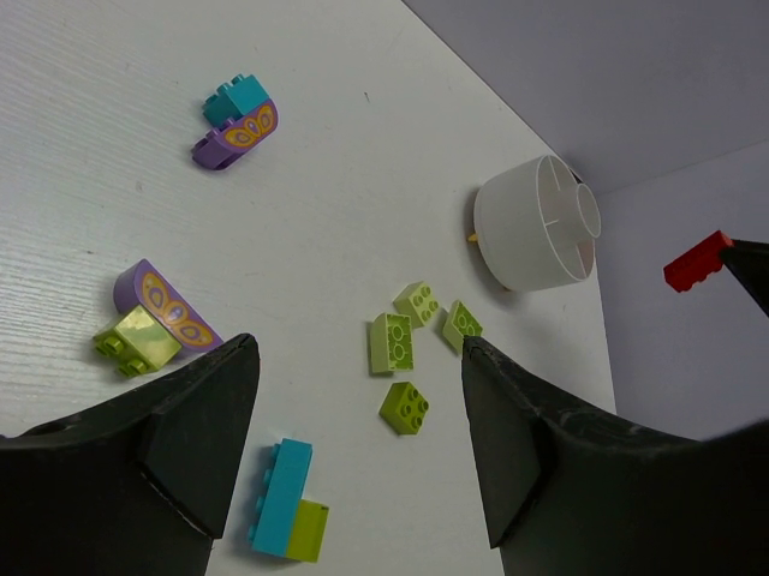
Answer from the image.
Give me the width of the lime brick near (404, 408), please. 3.7cm
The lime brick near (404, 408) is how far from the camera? 38.1cm
